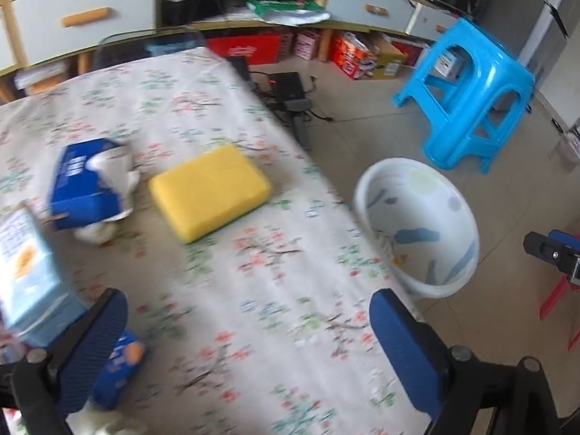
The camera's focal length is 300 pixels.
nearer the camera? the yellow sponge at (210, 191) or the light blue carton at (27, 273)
light blue carton
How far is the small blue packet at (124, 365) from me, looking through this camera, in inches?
6.4
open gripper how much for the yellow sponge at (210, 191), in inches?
2.5
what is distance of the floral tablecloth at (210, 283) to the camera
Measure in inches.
9.0
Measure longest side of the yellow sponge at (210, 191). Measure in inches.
3.6
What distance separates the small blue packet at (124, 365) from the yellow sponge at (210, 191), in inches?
5.8
